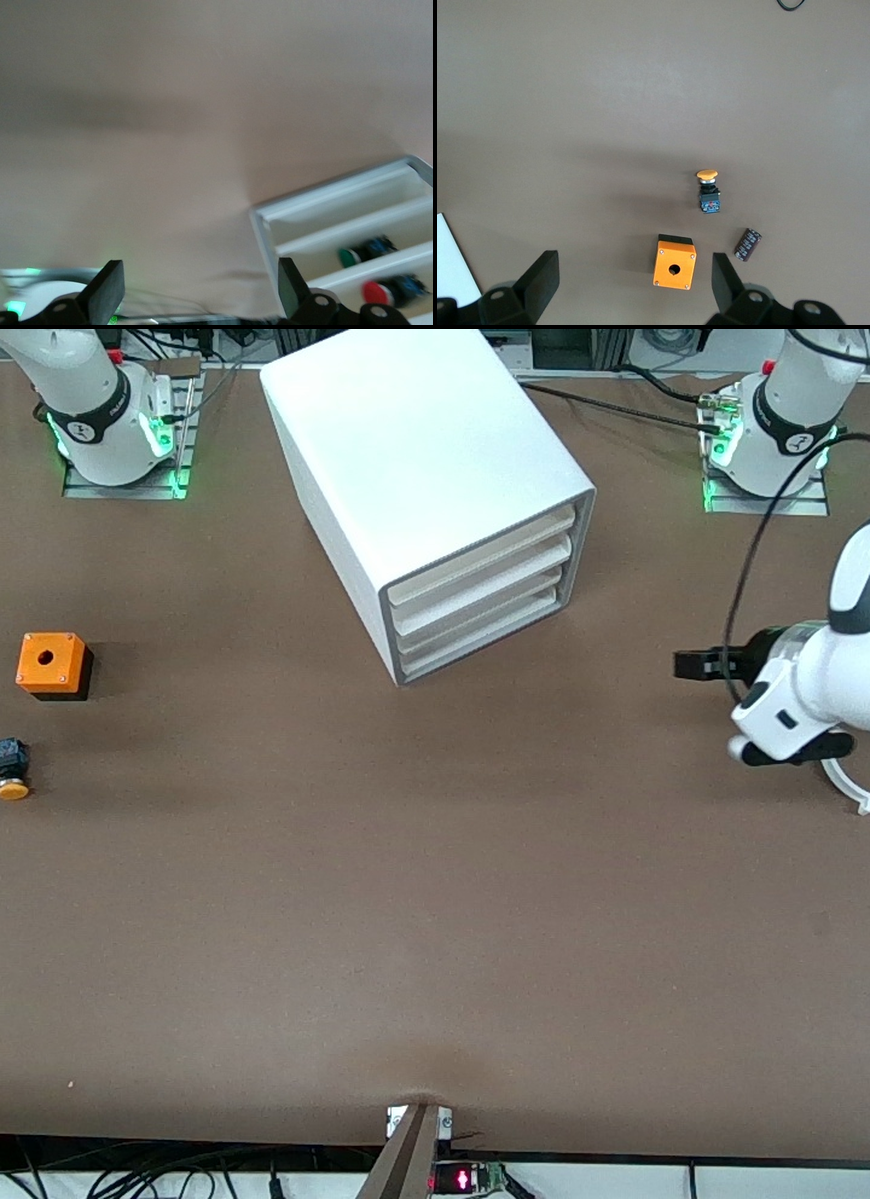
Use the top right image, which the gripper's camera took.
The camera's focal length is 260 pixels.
closer to TCP (the orange-yellow button at (708, 190)/the small dark cylinder at (747, 245)): the orange-yellow button
